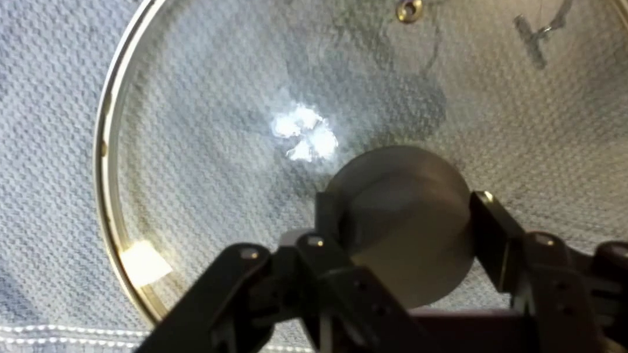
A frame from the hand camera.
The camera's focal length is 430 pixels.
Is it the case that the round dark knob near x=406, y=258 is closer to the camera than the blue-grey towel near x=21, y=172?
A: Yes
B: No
A

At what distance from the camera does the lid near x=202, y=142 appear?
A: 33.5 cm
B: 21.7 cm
B

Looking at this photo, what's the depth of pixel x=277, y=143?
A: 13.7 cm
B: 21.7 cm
B

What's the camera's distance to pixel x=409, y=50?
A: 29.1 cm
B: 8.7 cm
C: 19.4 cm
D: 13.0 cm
C

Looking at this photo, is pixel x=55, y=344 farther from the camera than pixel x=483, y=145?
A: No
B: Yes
B

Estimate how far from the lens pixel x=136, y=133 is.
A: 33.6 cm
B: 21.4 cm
B

